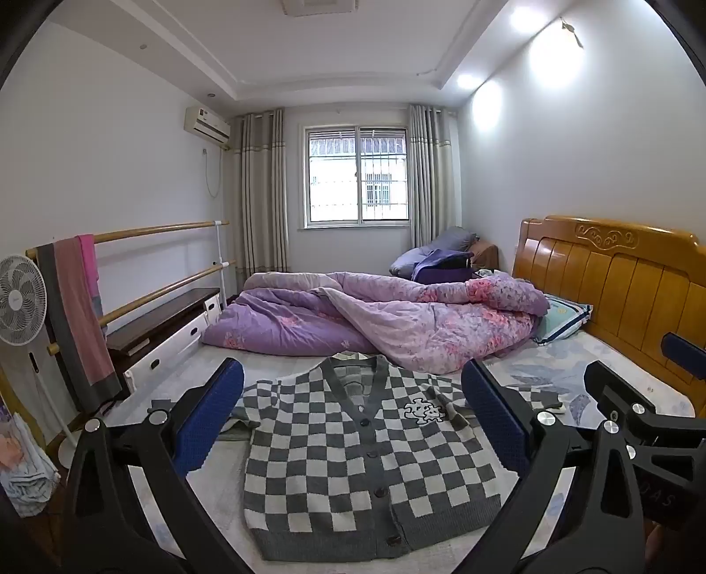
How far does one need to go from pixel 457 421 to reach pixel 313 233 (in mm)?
3098

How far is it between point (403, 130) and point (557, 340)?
321.9 centimetres

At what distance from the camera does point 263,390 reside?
764 mm

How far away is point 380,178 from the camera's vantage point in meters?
3.39

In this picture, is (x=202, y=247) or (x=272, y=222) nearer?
(x=202, y=247)

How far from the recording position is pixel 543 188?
5.155 ft

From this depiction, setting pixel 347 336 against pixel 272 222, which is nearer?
pixel 347 336

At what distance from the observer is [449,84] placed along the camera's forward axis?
7.444 feet

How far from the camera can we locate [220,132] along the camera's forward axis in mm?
2666

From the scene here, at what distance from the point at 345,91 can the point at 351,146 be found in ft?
2.69

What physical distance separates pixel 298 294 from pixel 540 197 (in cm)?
188.4

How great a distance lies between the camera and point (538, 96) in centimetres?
131.4

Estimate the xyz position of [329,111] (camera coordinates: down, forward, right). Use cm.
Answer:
(-229.7, 306.7, -31.7)

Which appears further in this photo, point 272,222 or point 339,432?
point 272,222

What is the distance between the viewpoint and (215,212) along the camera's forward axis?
9.906ft

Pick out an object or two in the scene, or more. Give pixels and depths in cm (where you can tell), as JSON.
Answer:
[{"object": "grey-and-white checked cardigan", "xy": [375, 459], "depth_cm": 53.0}, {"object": "wooden headboard", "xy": [618, 283]}, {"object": "pillow", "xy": [563, 318], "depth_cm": 107.0}, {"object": "purple quilt", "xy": [380, 318], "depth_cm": 110.1}]

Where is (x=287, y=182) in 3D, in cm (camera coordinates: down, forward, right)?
(-131.4, 326.0, -84.9)

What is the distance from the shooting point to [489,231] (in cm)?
259.3
